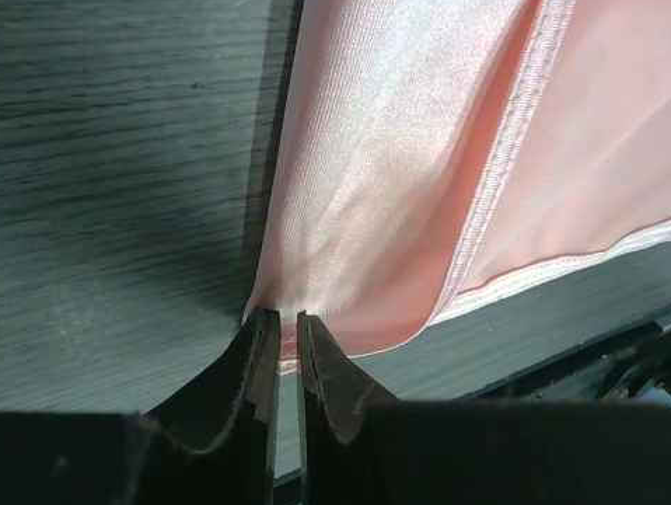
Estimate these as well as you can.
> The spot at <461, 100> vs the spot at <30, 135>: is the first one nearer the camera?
Nope
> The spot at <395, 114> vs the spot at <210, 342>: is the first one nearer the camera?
Yep
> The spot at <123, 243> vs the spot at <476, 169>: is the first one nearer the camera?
Yep
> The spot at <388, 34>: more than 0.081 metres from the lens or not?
Yep
